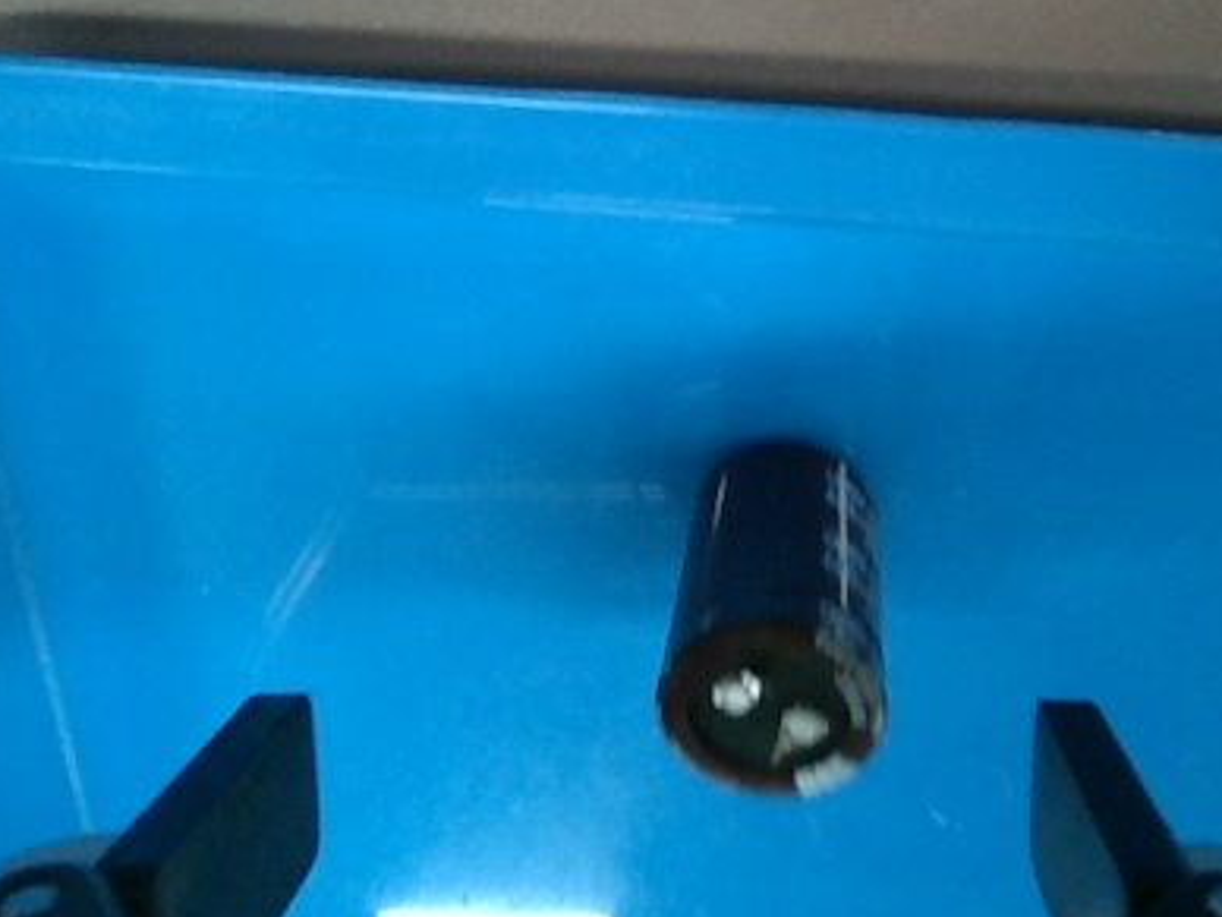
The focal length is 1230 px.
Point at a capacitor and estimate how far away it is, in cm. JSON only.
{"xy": [779, 619], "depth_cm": 15.7}
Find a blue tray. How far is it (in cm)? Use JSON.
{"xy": [303, 357], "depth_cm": 19.5}
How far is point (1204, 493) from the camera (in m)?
0.194
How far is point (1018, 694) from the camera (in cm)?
21.4
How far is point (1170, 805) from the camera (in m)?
0.221
